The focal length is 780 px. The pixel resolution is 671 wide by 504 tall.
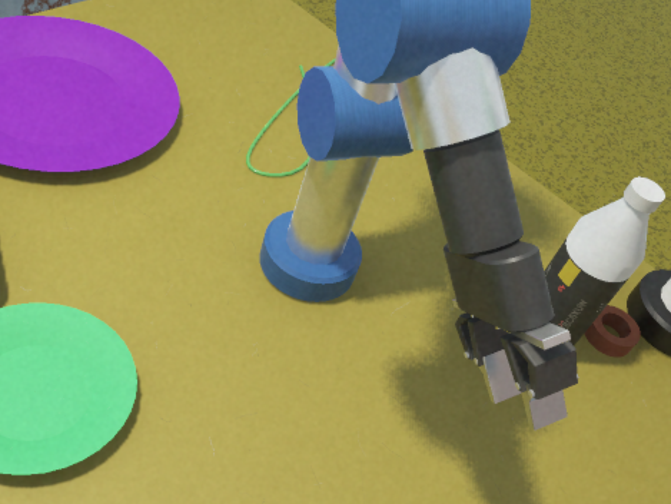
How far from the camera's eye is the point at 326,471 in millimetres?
633

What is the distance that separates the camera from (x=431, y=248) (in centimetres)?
84.7

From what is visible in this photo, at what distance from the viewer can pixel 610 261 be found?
67.7cm

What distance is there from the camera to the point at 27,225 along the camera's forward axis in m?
0.726

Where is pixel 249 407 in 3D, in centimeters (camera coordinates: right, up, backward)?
(-7.2, -13.1, -65.5)

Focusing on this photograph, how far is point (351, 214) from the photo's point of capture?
70.0 cm

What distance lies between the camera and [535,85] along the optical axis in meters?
2.410

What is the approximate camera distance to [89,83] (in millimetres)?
881

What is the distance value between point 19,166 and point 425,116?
47.5 centimetres

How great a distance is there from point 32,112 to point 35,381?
33.7cm

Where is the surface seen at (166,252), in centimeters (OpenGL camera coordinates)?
(-16.2, -0.1, -74.7)

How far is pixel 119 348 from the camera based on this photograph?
64.2 cm

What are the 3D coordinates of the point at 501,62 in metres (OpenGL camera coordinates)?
(0.092, 0.105, -0.435)

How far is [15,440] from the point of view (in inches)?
22.77
